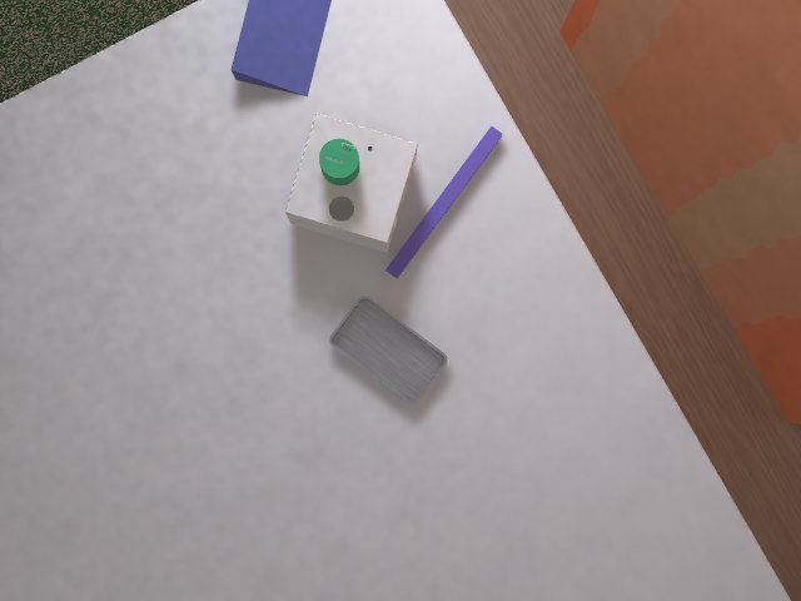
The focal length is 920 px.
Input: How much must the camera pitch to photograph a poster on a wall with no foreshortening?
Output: 84°
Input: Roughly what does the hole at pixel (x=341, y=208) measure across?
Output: 0.8 inches
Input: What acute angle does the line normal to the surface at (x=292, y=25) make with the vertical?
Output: 22°
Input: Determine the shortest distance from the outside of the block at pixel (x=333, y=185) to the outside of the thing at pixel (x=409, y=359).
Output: 1.7 inches
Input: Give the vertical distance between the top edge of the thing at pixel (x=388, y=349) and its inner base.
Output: 0.3 inches
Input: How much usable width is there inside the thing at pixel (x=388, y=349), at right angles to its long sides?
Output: 1.9 inches
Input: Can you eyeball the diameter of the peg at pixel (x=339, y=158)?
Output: 1.3 inches
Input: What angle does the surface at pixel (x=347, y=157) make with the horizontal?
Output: 0°
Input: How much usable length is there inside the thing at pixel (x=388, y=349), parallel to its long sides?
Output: 3.5 inches
